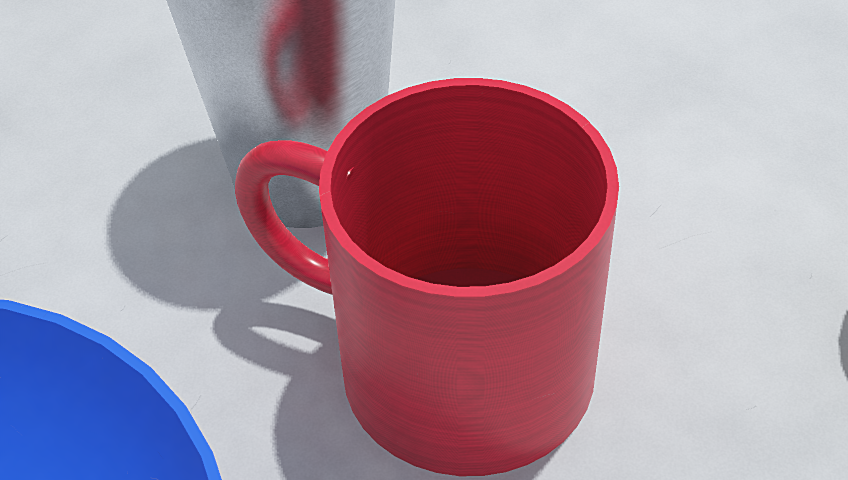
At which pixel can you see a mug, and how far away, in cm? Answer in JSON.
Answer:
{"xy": [456, 223], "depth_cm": 40.5}

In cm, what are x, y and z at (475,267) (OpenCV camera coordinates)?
(1.7, 0.9, 42.2)

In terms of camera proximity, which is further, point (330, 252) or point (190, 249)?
point (190, 249)

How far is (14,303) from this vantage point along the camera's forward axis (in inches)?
13.76

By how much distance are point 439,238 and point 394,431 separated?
0.069 m

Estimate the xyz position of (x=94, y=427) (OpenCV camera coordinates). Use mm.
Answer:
(-89, 51, 351)

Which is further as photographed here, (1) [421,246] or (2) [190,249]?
(2) [190,249]

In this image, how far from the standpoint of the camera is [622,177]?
17.80 inches

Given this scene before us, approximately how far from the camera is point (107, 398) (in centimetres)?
34.6

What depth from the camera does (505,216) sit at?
1.311ft

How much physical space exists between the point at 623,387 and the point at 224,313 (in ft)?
0.424

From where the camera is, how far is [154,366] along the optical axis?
40.5 centimetres

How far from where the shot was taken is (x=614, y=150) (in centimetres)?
46.1

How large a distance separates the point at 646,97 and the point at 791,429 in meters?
0.147

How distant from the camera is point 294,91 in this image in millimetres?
384

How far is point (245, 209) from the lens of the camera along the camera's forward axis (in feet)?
1.264

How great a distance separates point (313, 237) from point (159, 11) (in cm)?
13.9

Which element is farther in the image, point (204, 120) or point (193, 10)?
point (204, 120)
